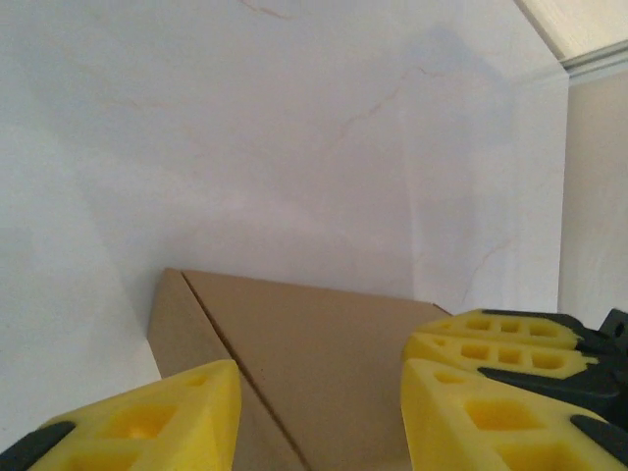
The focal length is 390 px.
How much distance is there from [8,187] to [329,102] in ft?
0.813

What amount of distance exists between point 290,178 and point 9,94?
0.612 ft

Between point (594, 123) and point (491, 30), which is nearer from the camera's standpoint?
point (491, 30)

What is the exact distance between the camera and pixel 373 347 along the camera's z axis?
0.236 meters

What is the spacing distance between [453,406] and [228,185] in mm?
243

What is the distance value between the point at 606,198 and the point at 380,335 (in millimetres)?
670

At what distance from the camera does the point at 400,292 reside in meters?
0.406

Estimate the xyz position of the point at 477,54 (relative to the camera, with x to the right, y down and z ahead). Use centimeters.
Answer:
(22.3, -24.7, 52.4)

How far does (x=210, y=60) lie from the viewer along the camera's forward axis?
278 millimetres

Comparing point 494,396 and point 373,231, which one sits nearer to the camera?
point 494,396

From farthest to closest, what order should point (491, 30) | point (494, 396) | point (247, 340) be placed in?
1. point (491, 30)
2. point (247, 340)
3. point (494, 396)

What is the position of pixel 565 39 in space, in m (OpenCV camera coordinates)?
(0.465, -0.362, 0.707)

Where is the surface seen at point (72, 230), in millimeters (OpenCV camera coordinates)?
(-140, -3, 220)

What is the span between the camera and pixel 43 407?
0.209 m

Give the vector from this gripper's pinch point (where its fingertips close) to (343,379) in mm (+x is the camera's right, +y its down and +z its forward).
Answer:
(12, 34, 89)

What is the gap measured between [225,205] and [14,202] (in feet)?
0.404

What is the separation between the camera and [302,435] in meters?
0.134

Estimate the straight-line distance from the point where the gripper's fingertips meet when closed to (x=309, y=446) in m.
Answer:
0.051

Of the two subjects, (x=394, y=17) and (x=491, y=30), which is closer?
(x=394, y=17)

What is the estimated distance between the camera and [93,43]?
230mm

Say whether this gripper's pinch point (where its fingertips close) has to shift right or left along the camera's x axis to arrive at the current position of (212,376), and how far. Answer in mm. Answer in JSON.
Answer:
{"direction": "left", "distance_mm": 23}

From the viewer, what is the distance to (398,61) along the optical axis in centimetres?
41.5

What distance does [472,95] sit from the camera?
1.683 ft

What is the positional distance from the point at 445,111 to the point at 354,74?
0.157 metres

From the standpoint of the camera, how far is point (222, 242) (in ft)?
0.916

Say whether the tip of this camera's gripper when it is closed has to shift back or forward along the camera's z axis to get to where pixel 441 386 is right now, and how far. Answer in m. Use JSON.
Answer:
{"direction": "back", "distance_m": 0.019}

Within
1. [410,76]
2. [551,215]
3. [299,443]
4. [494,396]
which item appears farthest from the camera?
[551,215]
